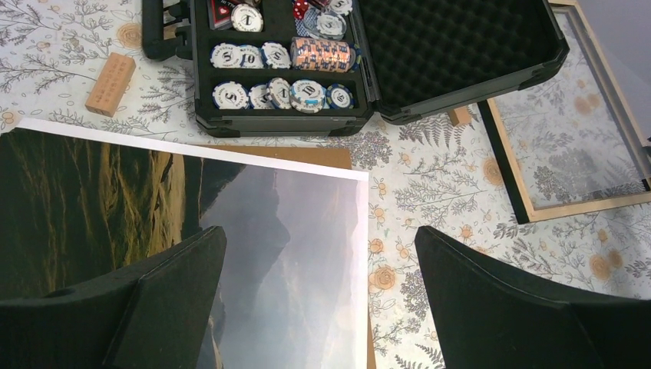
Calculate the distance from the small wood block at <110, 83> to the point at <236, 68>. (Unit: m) 0.140
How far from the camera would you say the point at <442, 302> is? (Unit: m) 0.117
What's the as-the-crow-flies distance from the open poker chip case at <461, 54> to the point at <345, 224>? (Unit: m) 0.249
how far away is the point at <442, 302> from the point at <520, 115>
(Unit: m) 0.552
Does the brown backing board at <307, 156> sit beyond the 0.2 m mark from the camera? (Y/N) Y.
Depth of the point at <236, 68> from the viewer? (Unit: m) 0.379
